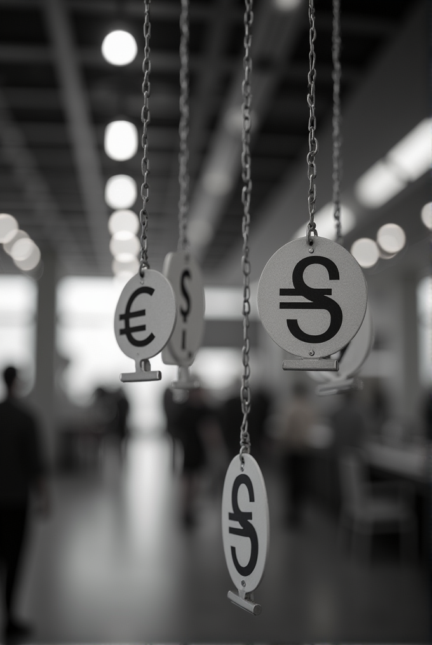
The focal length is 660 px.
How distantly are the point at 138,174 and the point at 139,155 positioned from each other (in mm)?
843

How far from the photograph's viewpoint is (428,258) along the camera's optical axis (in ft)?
33.1

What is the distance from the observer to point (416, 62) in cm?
435

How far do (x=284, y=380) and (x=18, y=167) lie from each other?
386 inches

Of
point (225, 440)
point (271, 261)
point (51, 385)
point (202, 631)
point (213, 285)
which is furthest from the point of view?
point (213, 285)

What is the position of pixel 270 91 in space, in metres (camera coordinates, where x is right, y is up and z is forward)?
(0.45, 1.92, 5.46)

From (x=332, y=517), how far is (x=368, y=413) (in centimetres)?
275

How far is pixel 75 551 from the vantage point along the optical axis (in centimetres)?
639

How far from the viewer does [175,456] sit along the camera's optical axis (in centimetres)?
1435

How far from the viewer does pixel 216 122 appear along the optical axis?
629 centimetres

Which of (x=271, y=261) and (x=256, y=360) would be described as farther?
(x=256, y=360)

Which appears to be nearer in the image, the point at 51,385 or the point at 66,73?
the point at 66,73

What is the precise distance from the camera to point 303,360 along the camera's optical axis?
1.27 m

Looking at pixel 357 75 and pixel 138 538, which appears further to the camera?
pixel 138 538

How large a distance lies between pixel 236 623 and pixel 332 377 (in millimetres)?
3180

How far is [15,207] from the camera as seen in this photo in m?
9.49

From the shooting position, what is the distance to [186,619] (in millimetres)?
4422

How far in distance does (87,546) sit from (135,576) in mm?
1312

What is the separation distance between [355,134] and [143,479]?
308 inches

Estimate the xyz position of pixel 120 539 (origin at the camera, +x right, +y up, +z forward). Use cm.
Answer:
(-99, -226, 682)

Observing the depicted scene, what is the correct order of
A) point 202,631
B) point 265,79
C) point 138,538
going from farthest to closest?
point 138,538 > point 265,79 > point 202,631

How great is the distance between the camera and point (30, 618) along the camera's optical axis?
4453 mm

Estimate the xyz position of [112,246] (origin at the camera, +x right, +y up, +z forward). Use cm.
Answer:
(-168, 124, 1063)
